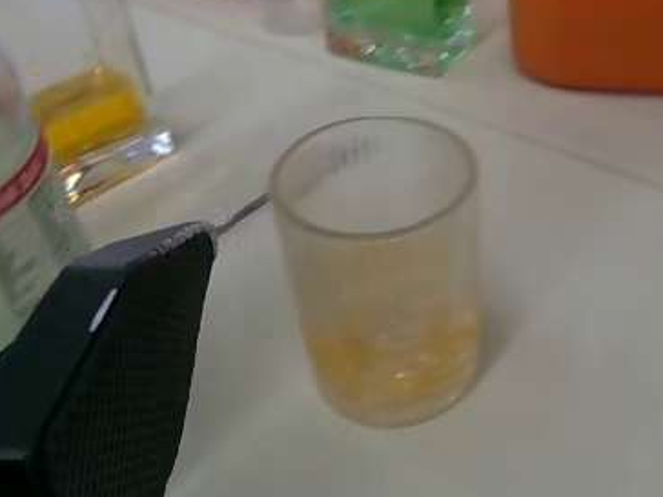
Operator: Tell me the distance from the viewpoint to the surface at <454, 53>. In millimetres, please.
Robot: 469 mm
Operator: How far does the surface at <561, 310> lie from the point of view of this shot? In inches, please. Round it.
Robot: 12 in
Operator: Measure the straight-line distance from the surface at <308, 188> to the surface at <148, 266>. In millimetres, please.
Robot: 170 mm
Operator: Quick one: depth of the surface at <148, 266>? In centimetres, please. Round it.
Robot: 8 cm
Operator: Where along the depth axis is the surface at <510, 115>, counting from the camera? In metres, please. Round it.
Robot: 0.41 m
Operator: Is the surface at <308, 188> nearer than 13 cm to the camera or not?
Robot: No
